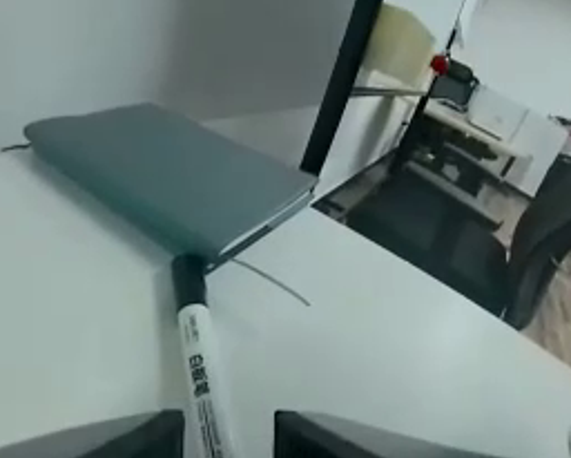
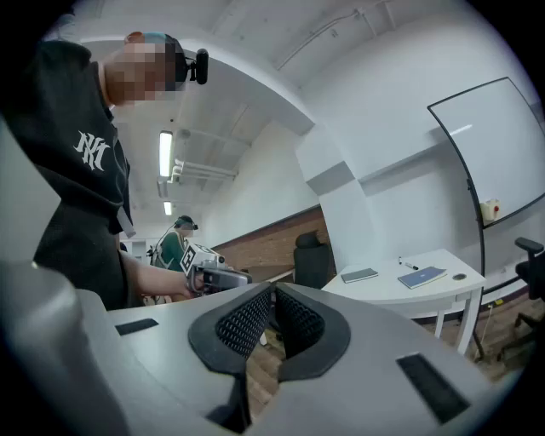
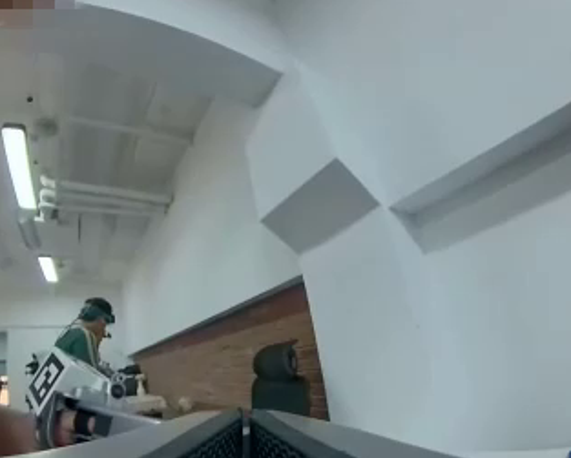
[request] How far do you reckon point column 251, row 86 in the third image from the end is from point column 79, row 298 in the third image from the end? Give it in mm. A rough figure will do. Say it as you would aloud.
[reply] Eight hundred twenty-seven millimetres.
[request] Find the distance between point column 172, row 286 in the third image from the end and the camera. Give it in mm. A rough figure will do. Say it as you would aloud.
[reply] One hundred eighty-two millimetres.
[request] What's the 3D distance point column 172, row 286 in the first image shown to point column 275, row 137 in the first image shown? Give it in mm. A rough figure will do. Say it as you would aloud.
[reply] One thousand twenty-three millimetres.
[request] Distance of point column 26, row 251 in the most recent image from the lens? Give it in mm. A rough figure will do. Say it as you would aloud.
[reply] Three thousand three hundred forty-four millimetres.
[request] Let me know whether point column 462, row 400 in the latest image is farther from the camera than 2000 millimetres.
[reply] No.
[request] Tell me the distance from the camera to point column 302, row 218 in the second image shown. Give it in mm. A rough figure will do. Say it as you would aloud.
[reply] One thousand six hundred sixty-seven millimetres.
